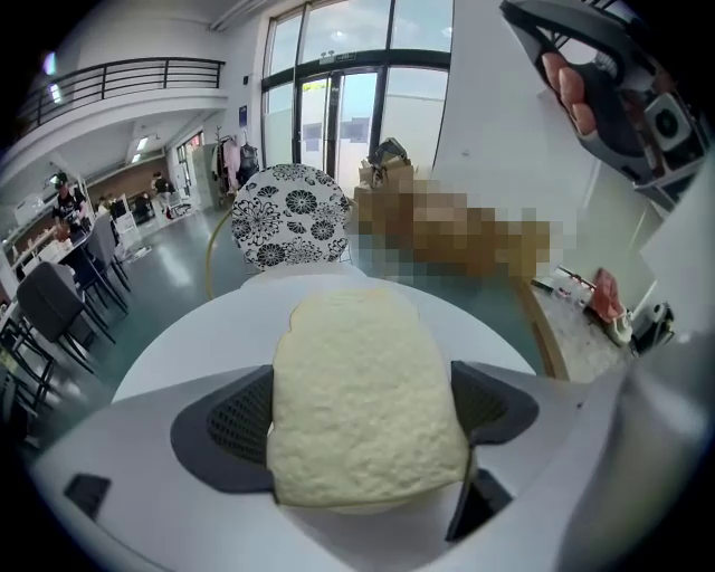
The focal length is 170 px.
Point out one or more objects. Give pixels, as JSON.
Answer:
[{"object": "slice", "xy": [363, 392]}]

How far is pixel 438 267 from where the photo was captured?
5.431 ft

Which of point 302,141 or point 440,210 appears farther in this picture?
point 302,141

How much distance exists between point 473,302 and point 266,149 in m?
4.54

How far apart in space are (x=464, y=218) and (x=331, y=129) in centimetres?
259.1

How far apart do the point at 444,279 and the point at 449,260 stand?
0.23 m

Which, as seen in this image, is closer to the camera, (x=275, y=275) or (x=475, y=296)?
(x=275, y=275)

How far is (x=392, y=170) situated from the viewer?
5.836 feet

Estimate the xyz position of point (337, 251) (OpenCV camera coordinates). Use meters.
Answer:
(-0.079, -0.120, 0.602)

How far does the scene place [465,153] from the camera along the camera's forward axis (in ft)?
5.31

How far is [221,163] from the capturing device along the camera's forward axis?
7.630 ft

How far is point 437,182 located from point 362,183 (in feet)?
3.39

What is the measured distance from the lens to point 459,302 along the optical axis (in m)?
1.33

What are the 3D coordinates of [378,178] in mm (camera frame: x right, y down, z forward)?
(229, -1328, 1886)

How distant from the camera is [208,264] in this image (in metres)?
0.38

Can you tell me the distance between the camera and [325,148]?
2.44 m

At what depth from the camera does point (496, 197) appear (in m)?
1.74

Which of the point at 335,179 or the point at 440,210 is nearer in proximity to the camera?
the point at 440,210
